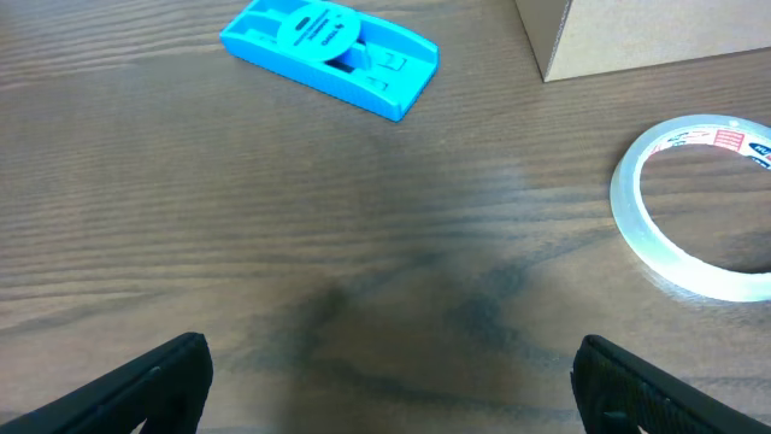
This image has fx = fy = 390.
lateral correction for the box near <595, 36> (meters) = 0.113 to the right
offset from gripper axis to the blue case near <322, 44> (meters) = 0.040 to the left, 0.062 up
required vertical gripper shift to the box near <595, 36>, wrist frame (meters) = 0.067 up
